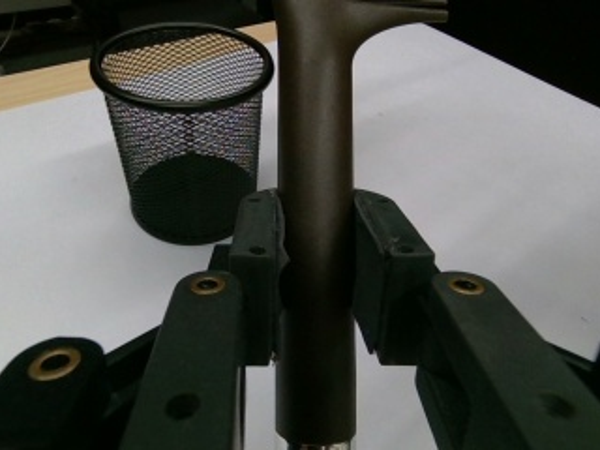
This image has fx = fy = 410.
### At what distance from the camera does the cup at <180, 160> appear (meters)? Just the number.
0.201

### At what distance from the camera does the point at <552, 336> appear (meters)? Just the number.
0.235

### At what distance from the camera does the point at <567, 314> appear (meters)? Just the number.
0.247

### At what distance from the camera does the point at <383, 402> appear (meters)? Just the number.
0.197

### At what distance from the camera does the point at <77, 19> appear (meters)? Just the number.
1.879

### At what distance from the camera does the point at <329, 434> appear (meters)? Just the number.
0.085

